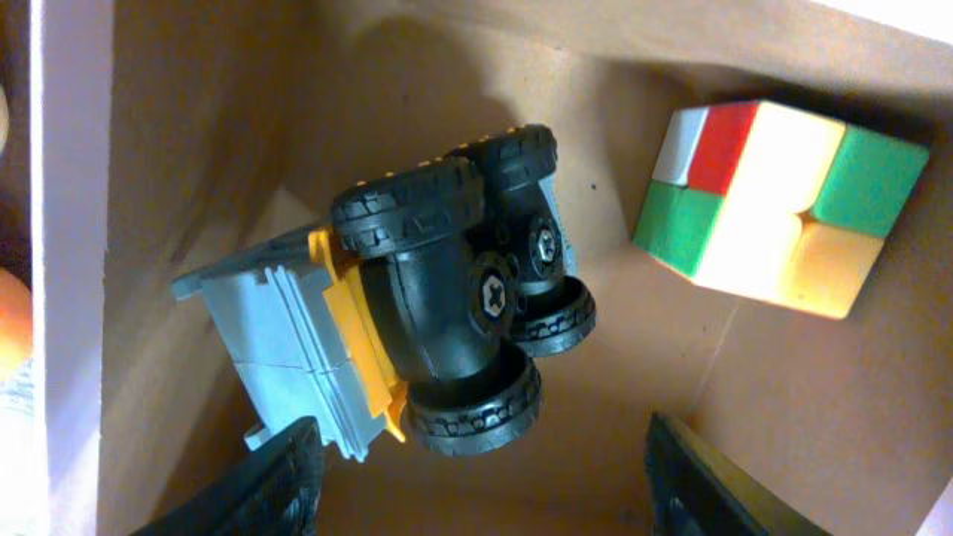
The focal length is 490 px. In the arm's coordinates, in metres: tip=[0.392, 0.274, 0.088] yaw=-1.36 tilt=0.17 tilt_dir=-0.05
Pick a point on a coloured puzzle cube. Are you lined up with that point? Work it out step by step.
Coloured puzzle cube: at (782, 185)
Where the gripper would land: (469, 414)
Gap right in the image ≈ 0.084 m
Gap up in the image ≈ 0.047 m
Image right, in the arm's axes = (cos(yaw), sin(yaw)) = (cos(-1.36), sin(-1.36)) = (0.209, -0.978)
Image up, in the arm's axes = (-sin(yaw), cos(yaw)) = (0.978, 0.209)
Move = gap right * image right + gap up * image up = 0.084 * (0.209, -0.978) + 0.047 * (0.978, 0.209) = (0.064, -0.072) m
Goal = tip + move = (0.392, 0.274) + (0.064, -0.072) = (0.456, 0.202) m
Distance to move = sqrt(0.064^2 + (-0.072)^2) = 0.096 m
Lined up (within 0.02 m)? 0.096 >= 0.02, so no
